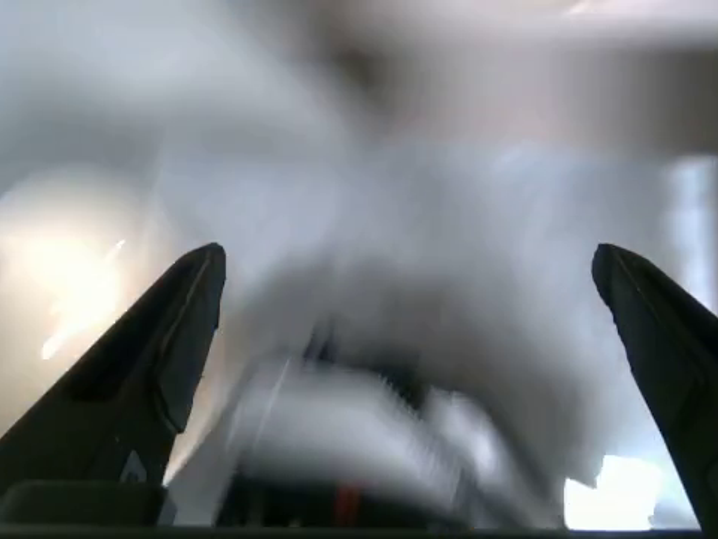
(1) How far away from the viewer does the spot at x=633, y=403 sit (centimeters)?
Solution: 66.0 cm
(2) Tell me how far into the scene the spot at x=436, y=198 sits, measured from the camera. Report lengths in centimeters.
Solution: 74.8 cm
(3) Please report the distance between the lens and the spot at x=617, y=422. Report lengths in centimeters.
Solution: 66.5 cm
